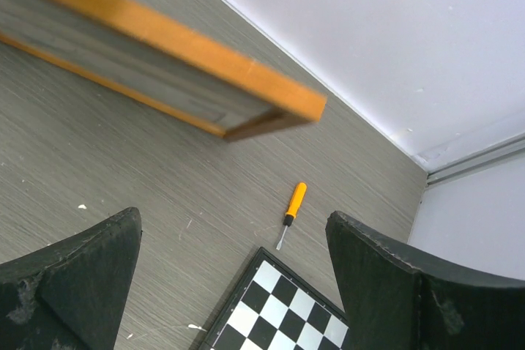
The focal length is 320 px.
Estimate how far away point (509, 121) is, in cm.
58.5
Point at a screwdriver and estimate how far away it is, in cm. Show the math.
Pixel: (300, 189)
Edge pixels: (277, 250), (303, 182)
Span in the image = √((303 - 277)² + (250 - 182)²) = 73 px
Physical span ≈ 13.1 cm
Distance = focal length × physical span / span in the image = 320 × 13.1 / 73 = 57.4 cm
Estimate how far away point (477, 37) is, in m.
0.518
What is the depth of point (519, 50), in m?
0.501
